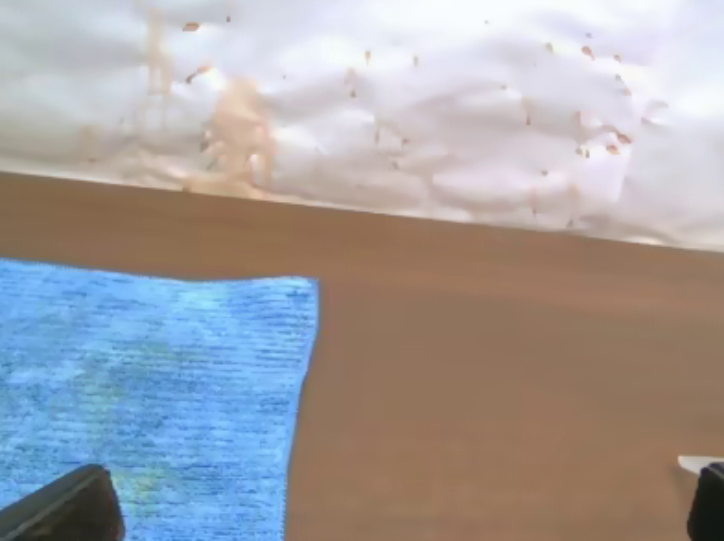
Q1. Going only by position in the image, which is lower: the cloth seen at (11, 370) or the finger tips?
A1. the finger tips

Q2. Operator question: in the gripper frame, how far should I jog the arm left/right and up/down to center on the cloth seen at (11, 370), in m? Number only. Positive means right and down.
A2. (-0.239, 0.129)

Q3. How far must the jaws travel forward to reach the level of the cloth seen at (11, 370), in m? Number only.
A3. 0.204

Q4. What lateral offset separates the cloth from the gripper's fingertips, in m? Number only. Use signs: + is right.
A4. -0.239

